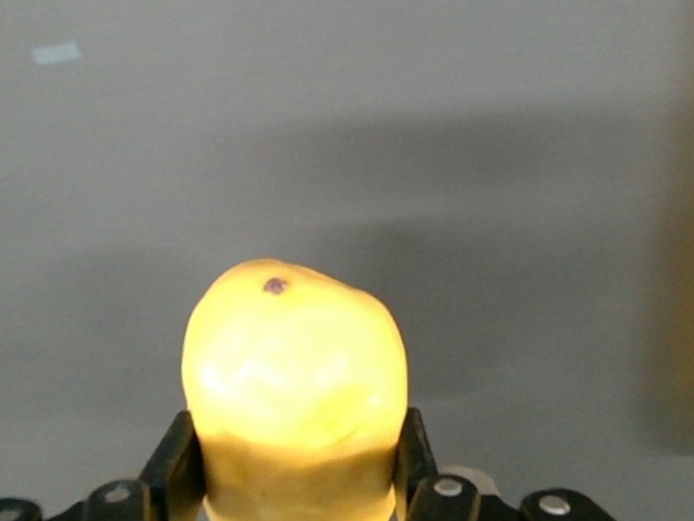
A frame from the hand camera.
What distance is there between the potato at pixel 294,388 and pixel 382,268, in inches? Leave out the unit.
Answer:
5.5
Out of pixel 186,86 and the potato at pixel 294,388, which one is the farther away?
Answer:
pixel 186,86
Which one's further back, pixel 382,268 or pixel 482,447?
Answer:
pixel 482,447
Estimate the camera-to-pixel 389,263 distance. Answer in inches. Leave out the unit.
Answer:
10.4
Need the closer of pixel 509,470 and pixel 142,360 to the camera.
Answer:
pixel 142,360
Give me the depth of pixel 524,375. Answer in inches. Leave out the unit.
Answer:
11.5
